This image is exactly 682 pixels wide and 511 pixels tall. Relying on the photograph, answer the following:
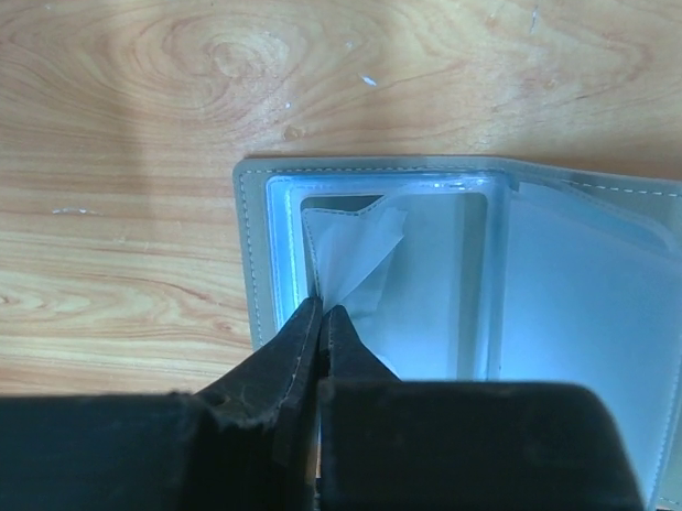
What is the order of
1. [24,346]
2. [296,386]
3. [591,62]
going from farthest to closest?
[24,346]
[591,62]
[296,386]

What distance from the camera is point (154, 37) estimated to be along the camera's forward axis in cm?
13.6

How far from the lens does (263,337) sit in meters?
0.17

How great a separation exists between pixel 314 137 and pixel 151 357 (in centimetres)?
10.9

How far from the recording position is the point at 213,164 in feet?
0.49

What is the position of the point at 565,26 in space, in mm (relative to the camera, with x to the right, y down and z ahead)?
(59, -60, 123)

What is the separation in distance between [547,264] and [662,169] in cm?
4.4

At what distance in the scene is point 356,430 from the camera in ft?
0.10

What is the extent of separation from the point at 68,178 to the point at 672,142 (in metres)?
0.19

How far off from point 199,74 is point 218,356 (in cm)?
10.1

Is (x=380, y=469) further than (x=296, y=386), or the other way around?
(x=296, y=386)

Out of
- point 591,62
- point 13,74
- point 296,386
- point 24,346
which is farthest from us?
point 24,346

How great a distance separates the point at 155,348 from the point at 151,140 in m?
0.08

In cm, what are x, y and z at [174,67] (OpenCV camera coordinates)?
(-4.9, -5.6, 13.9)

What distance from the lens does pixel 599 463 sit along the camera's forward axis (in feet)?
0.10

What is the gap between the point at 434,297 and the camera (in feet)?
0.50

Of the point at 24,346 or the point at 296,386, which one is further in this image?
the point at 24,346

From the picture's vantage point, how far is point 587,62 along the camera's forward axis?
12.6 centimetres

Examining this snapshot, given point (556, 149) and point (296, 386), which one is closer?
point (296, 386)

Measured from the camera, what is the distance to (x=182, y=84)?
0.14m

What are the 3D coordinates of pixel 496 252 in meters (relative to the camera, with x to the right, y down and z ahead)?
(0.048, -0.001, 0.145)

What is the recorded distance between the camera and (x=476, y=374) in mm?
161
